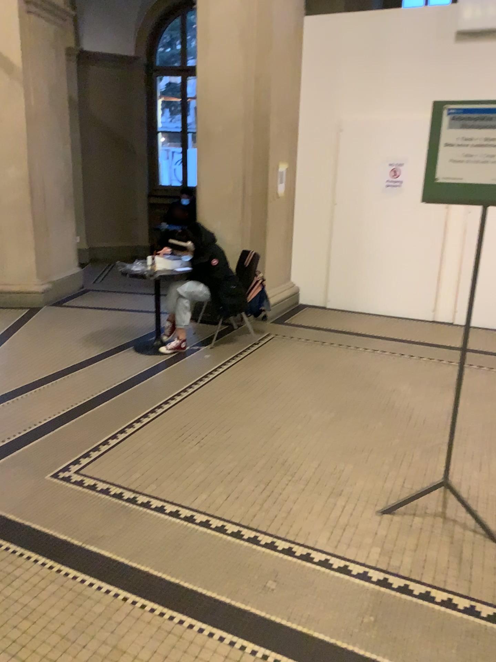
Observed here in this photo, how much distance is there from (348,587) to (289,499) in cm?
61

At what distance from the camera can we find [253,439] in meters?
3.23

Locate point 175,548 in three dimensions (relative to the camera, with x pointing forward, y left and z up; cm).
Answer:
(229, 30, -94)

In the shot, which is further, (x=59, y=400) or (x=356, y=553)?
(x=59, y=400)

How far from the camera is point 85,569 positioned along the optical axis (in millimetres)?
2150

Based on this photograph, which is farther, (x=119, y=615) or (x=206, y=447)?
(x=206, y=447)

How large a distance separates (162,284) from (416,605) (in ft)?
10.7

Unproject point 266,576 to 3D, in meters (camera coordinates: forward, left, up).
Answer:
(2.14, -0.07, -0.99)

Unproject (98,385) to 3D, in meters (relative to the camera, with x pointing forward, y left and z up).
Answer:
(3.94, 1.07, -0.44)

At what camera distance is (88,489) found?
8.79 feet

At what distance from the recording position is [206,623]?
190 cm

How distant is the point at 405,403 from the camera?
378 cm

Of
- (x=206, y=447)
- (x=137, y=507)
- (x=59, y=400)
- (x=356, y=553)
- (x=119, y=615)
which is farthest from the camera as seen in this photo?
(x=59, y=400)

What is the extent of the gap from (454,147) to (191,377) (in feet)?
8.31

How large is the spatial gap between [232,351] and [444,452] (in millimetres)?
2279

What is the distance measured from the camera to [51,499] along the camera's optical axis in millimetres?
2598

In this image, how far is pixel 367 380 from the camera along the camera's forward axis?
4.18 meters

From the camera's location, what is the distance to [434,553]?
2.29 metres

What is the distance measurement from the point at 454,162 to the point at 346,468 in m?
1.63

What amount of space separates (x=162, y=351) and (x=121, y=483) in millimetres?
1892

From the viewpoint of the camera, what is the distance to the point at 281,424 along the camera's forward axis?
3438 mm

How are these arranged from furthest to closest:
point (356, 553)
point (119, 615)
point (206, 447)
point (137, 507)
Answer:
point (206, 447)
point (137, 507)
point (356, 553)
point (119, 615)
